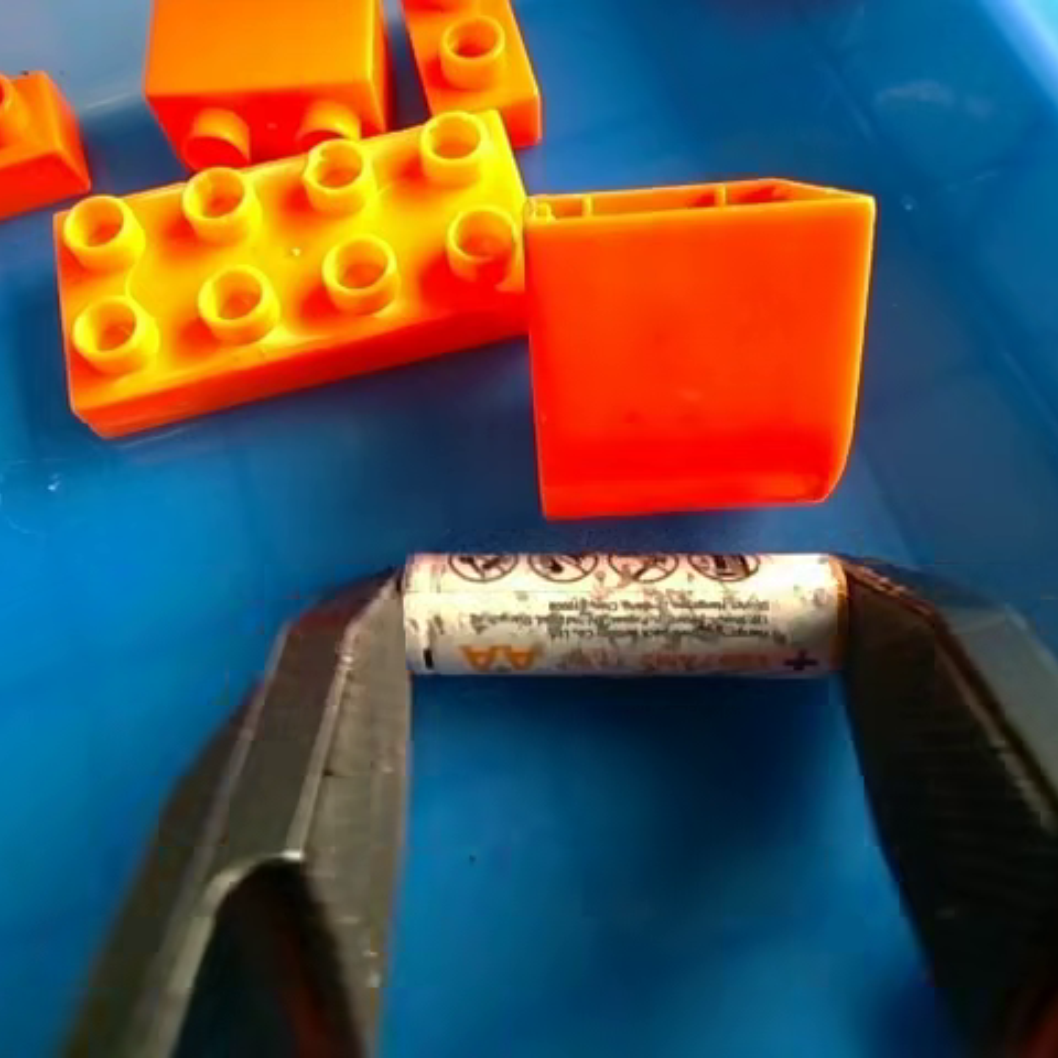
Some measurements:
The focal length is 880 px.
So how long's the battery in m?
Maybe 0.046 metres.
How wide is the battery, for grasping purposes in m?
About 0.013 metres.
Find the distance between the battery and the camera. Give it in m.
Close to 0.091 metres.
